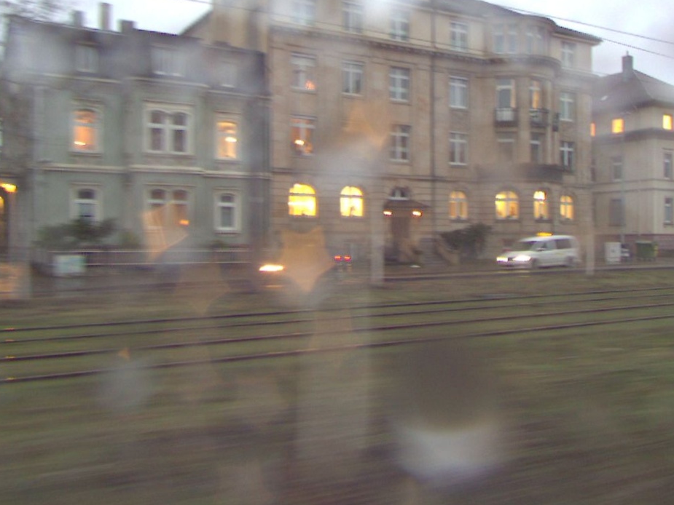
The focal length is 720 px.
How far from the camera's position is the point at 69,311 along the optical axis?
13.5 metres

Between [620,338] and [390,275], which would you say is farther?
[390,275]

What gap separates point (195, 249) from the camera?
3764 centimetres

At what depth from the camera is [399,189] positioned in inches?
1840

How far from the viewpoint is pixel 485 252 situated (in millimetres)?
45603

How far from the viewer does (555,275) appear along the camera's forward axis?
22771 millimetres

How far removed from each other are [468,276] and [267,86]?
22667 mm

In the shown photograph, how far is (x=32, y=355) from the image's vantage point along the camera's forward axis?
8.73 meters

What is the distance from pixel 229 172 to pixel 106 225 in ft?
28.4

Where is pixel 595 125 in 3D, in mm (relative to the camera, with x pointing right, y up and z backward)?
(22998, 10880, -64274)

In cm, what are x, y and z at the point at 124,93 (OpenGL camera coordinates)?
(-1088, 783, -3615)

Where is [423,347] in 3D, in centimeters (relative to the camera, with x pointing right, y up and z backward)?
(113, -119, -945)

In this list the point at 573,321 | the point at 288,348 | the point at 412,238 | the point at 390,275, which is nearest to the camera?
the point at 288,348

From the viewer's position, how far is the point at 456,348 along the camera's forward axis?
913 cm

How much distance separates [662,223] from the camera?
6105 centimetres

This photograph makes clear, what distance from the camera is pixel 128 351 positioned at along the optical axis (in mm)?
9112

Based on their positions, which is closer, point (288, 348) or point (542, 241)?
point (288, 348)

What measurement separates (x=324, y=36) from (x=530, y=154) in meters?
47.2

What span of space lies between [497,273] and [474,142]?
88.6 feet

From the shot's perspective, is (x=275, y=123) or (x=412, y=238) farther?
(x=412, y=238)

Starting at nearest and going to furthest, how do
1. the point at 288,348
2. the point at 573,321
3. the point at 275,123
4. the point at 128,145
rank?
the point at 288,348, the point at 573,321, the point at 128,145, the point at 275,123

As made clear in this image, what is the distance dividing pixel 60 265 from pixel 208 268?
7.09 meters

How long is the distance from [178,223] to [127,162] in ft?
12.9
